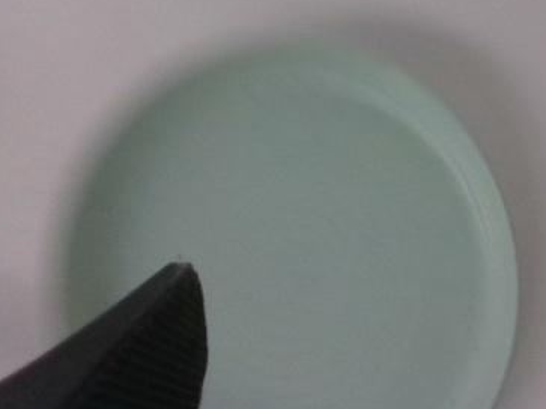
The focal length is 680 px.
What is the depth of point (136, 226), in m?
0.28
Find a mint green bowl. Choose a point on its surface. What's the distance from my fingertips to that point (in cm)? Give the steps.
Where the fingertips would meet: at (403, 326), depth: about 11.9 cm
Mint green bowl: at (297, 176), depth: about 27.4 cm
Forward = object depth - fingertip depth = 27.4 - 11.9 = 15.5 cm
Right of the fingertips: about -3.3 cm
Down from the fingertips: about -1.9 cm
Total distance = sqrt(forward^2 + right^2 + down^2) = sqrt(15.5^2 + (-3.3)^2 + (-1.9)^2) = 16.0 cm
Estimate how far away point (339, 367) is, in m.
0.26
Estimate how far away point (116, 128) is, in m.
0.29
